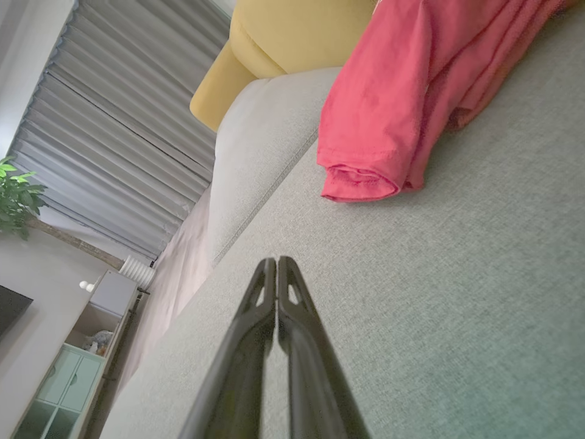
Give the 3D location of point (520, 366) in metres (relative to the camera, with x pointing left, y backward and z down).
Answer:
(-0.086, -0.111, 0.055)

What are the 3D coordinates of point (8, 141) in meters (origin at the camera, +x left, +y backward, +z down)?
(3.042, -3.036, -0.846)

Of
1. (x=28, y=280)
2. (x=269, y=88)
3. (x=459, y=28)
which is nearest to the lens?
(x=459, y=28)

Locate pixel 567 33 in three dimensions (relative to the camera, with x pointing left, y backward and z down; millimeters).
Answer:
(-156, -179, -106)

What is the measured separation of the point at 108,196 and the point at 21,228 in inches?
37.15

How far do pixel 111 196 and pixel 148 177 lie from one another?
1.705 ft

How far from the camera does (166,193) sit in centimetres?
364.9

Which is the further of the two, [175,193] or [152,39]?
[175,193]

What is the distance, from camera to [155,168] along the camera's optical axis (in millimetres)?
3520

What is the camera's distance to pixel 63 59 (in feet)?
9.73

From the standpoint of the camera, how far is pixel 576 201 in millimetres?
127

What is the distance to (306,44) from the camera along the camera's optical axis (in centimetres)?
84.5

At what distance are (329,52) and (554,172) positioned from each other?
720mm

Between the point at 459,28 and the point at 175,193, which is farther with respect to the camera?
the point at 175,193

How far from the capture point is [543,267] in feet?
0.41

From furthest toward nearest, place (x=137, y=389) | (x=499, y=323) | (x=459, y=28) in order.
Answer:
(x=137, y=389) > (x=459, y=28) > (x=499, y=323)

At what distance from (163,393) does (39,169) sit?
4.07 m

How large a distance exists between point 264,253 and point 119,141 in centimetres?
369.0

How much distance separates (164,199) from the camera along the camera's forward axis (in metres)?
3.67

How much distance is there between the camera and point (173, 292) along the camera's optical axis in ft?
7.22

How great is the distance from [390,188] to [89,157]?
3.99 m

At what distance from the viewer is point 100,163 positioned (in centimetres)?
338.0

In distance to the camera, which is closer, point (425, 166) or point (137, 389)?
point (425, 166)
